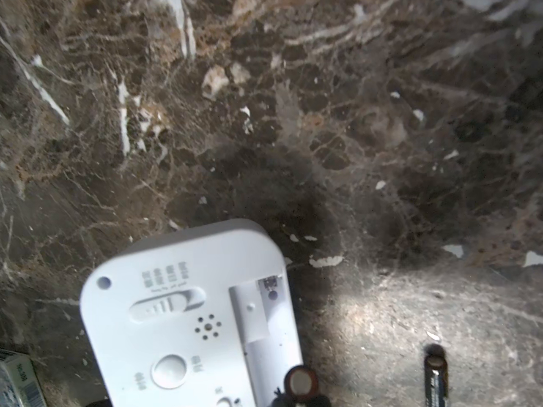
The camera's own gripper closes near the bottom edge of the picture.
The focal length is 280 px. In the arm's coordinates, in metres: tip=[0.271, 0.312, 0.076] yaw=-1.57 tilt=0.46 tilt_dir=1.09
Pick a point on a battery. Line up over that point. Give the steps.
Battery: pixel (302, 383)
Spot straight below the gripper: (346, 318)
Offset right in the picture ≈ 0.003 m
Offset up in the picture ≈ 0.012 m (as if seen from straight overhead; perspective puts the point's pixel below the landing spot)
Picture right, in the arm's axes = (cos(yaw), sin(yaw)) = (cos(-1.57), sin(-1.57)) = (0.001, -1.000)
Picture up, in the arm's axes = (-sin(yaw), cos(yaw)) = (1.000, 0.001)
Move = offset right · picture right + offset up · picture up = 0.003 · (0.001, -1.000) + 0.012 · (1.000, 0.001) = (0.012, -0.003) m
Goal = tip + move = (0.271, 0.312) + (0.012, -0.003) = (0.283, 0.309) m
Length of the move = √(0.012² + (-0.003)²) = 0.012 m
Lined up to begin with (within 0.02 m)? 0.012 < 0.02, so yes
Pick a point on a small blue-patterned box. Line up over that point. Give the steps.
Small blue-patterned box: pixel (21, 390)
Spot straight below the gripper: (346, 318)
Offset right in the picture ≈ -0.335 m
Offset up in the picture ≈ -0.141 m
Picture right, in the arm's axes = (cos(yaw), sin(yaw)) = (cos(-1.57), sin(-1.57)) = (0.001, -1.000)
Picture up, in the arm's axes = (-sin(yaw), cos(yaw)) = (1.000, 0.001)
Move = offset right · picture right + offset up · picture up = -0.335 · (0.001, -1.000) + (-0.141) · (1.000, 0.001) = (-0.141, 0.335) m
Goal = tip + move = (0.271, 0.312) + (-0.141, 0.335) = (0.130, 0.647) m
Length of the move = √((-0.141)² + 0.335²) = 0.363 m
Lined up to begin with (within 0.02 m)? 0.363 ≥ 0.02, so no
